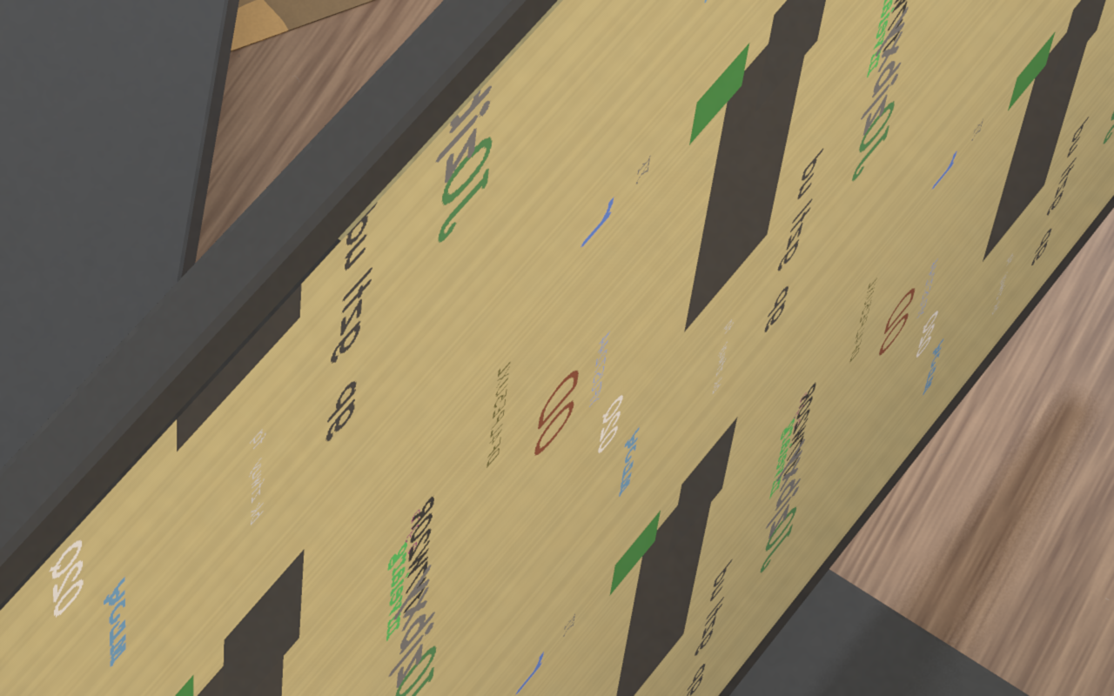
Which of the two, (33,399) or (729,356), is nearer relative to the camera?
(729,356)

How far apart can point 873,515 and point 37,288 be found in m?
0.201

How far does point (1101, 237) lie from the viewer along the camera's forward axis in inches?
40.62

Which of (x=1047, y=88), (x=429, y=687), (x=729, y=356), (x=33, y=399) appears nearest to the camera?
(x=429, y=687)

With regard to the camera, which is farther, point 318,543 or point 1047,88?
point 1047,88

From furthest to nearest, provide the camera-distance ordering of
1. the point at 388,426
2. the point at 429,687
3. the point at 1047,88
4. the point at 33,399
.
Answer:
the point at 33,399 → the point at 1047,88 → the point at 429,687 → the point at 388,426

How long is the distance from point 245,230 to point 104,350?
46.2cm

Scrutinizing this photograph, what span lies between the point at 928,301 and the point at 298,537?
0.288 m

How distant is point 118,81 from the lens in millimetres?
995

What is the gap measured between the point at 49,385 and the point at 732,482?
0.780ft

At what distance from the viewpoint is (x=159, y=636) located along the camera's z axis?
529 millimetres

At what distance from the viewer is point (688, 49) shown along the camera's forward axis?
589 millimetres

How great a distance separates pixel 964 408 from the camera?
1001 millimetres

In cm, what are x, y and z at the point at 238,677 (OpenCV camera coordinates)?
(-4.3, 4.4, 56.7)

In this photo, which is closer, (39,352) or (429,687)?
(429,687)

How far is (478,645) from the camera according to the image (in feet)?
2.189

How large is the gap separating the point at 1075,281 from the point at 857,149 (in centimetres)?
32.8

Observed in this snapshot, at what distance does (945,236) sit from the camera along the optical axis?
0.803 meters

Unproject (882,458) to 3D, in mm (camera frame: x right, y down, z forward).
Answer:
(67, 23, 868)

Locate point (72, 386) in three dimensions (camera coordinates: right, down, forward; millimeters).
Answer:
(-109, 9, 947)

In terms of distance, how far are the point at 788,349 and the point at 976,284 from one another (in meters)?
0.121

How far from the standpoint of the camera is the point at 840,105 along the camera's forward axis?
2.228ft

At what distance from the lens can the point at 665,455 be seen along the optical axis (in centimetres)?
70.5
